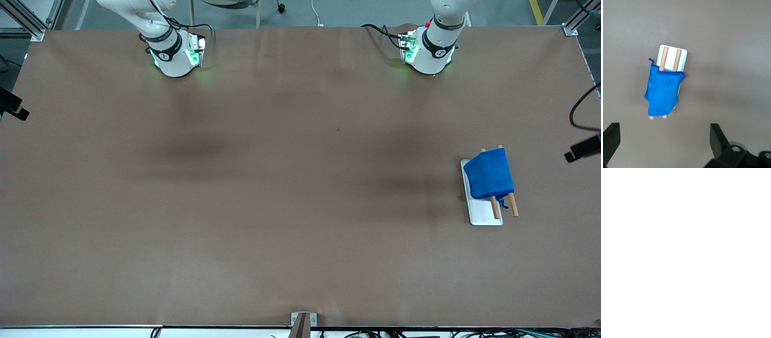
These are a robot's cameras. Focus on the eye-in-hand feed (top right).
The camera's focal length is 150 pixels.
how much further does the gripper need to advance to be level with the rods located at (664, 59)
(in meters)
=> The rods located at (664, 59): 0.314m.
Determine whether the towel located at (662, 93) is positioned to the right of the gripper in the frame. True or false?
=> false
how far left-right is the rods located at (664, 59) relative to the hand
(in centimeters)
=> About 2.2cm to the left, I think.
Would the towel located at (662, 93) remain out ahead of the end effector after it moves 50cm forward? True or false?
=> false
